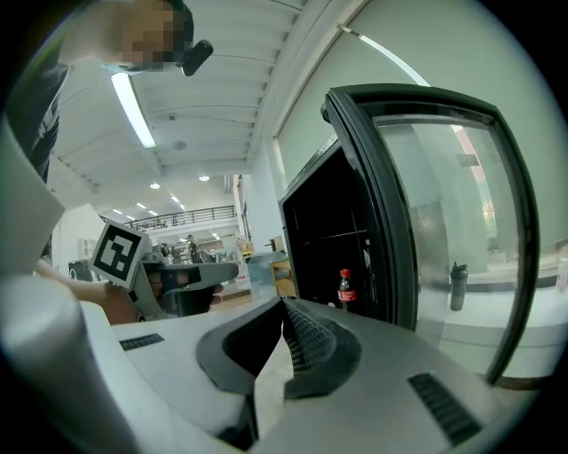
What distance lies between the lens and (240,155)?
2.71 metres

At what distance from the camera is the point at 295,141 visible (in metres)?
1.52

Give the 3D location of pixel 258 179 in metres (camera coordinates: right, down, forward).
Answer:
(-0.445, -0.997, 2.504)

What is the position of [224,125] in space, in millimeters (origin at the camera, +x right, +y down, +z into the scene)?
(-946, -1764, 1802)

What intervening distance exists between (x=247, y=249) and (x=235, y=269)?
13.968ft

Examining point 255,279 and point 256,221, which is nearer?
point 255,279

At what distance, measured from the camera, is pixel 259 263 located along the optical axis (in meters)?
1.59

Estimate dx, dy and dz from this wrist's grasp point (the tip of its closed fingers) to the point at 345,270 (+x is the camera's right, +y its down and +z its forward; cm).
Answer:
(20.3, 7.2, 26.8)

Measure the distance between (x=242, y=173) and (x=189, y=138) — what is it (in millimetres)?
1377

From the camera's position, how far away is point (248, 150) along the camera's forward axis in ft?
8.32

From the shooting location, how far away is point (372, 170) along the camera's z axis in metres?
0.11

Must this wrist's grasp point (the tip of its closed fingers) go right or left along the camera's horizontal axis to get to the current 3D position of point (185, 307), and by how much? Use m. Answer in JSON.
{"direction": "left", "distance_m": 0.128}

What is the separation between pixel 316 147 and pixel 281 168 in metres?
0.81

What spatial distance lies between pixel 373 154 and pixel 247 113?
2478 mm

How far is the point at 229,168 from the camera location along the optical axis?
9.163 feet

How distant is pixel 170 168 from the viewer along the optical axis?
7.441 ft

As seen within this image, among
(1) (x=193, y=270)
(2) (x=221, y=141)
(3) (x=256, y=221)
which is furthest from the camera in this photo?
(3) (x=256, y=221)

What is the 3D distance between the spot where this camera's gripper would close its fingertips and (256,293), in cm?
161.8

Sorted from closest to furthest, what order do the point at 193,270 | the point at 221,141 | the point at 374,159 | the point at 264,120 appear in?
the point at 374,159
the point at 193,270
the point at 264,120
the point at 221,141

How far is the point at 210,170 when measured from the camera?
2638 millimetres

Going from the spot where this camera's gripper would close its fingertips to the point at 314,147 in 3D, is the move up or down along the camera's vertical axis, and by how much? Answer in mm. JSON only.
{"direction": "up", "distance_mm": 921}

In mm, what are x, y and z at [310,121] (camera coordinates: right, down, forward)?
(315, -1187, 1206)

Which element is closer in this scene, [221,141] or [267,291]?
[267,291]

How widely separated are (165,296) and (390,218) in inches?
10.36

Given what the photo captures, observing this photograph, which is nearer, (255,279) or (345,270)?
(345,270)

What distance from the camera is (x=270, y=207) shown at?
212.9 cm

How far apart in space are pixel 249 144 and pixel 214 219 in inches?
124.42
